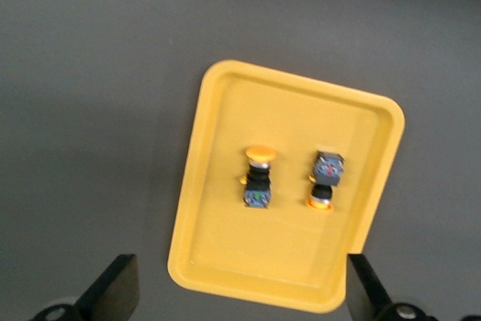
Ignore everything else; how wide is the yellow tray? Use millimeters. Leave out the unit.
264
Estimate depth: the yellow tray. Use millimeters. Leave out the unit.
534
